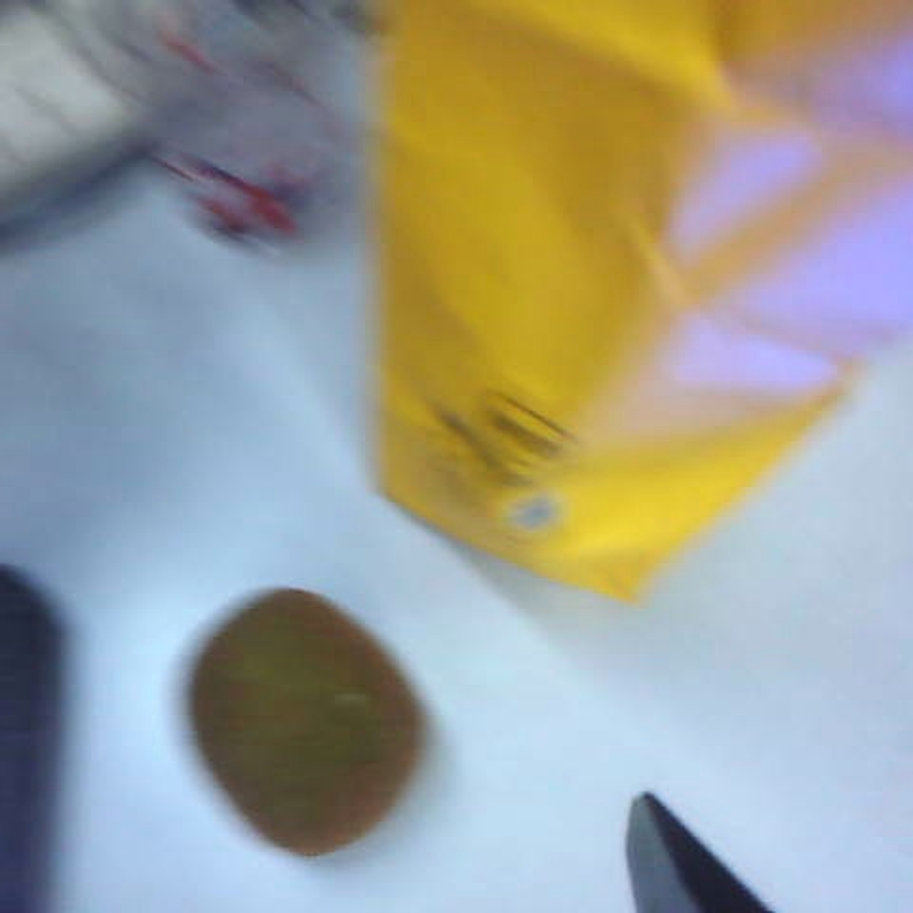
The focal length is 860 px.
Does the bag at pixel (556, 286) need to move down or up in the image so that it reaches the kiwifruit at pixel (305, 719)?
down
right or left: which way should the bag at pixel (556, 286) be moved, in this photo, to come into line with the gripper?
left
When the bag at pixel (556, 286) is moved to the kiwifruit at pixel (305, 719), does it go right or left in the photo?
left
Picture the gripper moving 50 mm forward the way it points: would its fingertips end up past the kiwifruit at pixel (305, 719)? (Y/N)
N
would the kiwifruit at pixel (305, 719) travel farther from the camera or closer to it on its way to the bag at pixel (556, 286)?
closer
